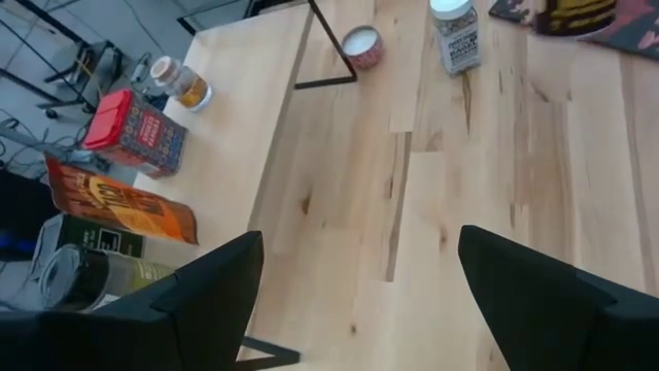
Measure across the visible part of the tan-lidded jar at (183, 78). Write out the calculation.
Real size ≈ 3.8 cm
Edge pixels: (170, 95), (191, 69)
Apparent size = √((191 − 170)² + (95 − 69)²) = 33 px
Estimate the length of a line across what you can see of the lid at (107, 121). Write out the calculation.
Real size ≈ 6.6 cm
Edge pixels: (97, 149), (121, 90)
Apparent size = √((121 − 97)² + (149 − 90)²) = 64 px
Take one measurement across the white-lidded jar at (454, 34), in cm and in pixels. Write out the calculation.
Real size ≈ 4.5 cm
Edge pixels: (437, 38), (476, 30)
Apparent size = √((476 − 437)² + (38 − 30)²) = 40 px
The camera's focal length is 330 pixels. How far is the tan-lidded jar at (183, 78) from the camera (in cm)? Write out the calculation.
Depth = focal length × real size ÷ apparent size = 330 × 3.8 ÷ 33 = 38.0 cm
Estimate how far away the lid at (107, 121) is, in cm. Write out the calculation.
Depth = focal length × real size ÷ apparent size = 330 × 6.6 ÷ 64 = 34.0 cm
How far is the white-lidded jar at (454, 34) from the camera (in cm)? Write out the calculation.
Depth = focal length × real size ÷ apparent size = 330 × 4.5 ÷ 40 = 37.1 cm
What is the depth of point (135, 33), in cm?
261.1
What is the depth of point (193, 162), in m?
0.377
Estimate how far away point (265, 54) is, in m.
0.396
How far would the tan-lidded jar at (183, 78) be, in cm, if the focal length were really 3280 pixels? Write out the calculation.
Depth = focal length × real size ÷ apparent size = 3280 × 3.8 ÷ 33 = 377.7 cm
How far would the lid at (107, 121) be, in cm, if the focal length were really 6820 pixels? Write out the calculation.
Depth = focal length × real size ÷ apparent size = 6820 × 6.6 ÷ 64 = 703.3 cm
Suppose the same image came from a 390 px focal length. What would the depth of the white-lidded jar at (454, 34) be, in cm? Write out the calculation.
Depth = focal length × real size ÷ apparent size = 390 × 4.5 ÷ 40 = 43.9 cm
